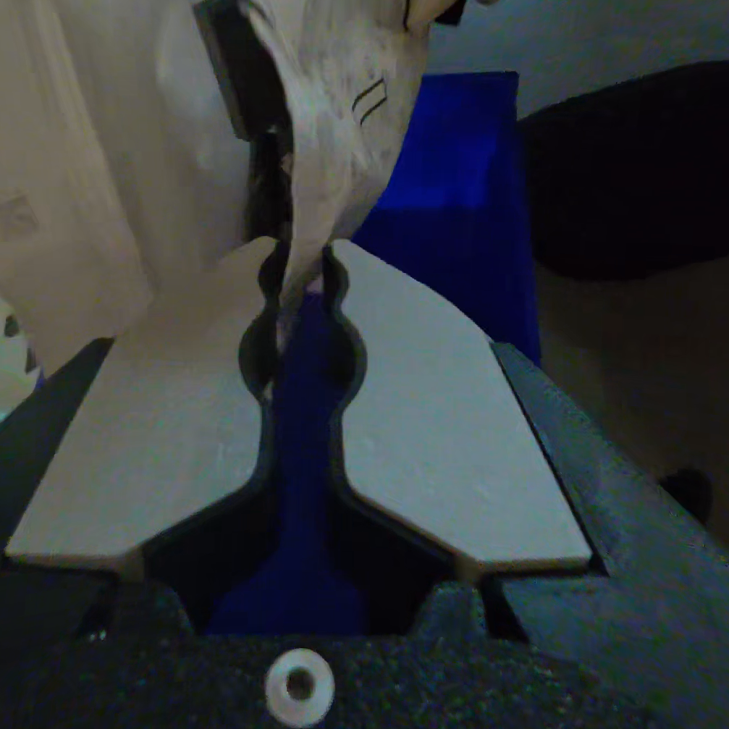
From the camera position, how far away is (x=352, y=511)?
73 mm

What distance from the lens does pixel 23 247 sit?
128 millimetres

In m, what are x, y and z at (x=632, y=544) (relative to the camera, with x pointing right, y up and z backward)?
(0.029, -0.019, -0.072)

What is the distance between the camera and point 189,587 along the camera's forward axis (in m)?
0.07

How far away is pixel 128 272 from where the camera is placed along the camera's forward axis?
0.13 meters

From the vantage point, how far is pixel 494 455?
0.08 m

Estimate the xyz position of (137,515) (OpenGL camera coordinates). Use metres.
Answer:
(-0.026, -0.017, -0.068)

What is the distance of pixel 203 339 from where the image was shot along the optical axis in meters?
0.09

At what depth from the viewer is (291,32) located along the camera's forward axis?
0.334ft

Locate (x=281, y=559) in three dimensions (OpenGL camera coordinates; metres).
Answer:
(-0.046, -0.100, -0.323)

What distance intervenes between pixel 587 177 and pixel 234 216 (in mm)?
273

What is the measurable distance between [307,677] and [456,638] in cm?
1.5

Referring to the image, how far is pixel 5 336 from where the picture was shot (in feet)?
1.23

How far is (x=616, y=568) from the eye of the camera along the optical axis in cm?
6.9
